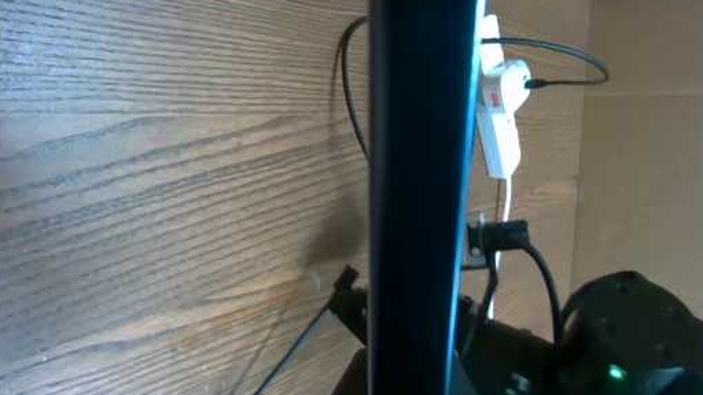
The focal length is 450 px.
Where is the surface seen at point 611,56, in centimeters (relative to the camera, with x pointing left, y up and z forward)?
(-50.6, 27.5, 83.6)

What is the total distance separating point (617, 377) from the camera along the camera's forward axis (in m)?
0.21

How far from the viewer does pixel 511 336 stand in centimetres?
28.3

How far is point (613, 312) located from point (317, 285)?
23.0cm

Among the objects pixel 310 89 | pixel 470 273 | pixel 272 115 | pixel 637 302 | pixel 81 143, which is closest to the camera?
pixel 637 302

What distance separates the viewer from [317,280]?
379 millimetres

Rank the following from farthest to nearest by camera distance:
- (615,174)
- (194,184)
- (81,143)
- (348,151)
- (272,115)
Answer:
(615,174)
(348,151)
(272,115)
(194,184)
(81,143)

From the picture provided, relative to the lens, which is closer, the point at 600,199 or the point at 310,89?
the point at 310,89

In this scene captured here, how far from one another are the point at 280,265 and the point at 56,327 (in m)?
0.15

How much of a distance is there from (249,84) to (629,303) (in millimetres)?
270

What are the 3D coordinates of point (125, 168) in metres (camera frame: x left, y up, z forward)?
(0.126, 0.016, 0.261)

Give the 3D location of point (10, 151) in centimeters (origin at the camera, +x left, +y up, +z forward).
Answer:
(16.1, 2.2, 22.4)

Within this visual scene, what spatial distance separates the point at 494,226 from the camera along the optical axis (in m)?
0.29

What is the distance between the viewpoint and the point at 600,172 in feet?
2.86

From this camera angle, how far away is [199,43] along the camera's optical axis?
0.937 ft

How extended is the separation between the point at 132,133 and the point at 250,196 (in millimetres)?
88

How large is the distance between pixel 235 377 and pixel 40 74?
225 mm

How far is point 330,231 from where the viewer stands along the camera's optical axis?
384mm

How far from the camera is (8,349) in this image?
0.755 ft

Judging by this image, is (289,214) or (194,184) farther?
(289,214)

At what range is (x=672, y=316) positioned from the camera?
21.5 cm

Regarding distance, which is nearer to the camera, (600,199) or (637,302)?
(637,302)

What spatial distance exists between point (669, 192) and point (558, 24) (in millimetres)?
389
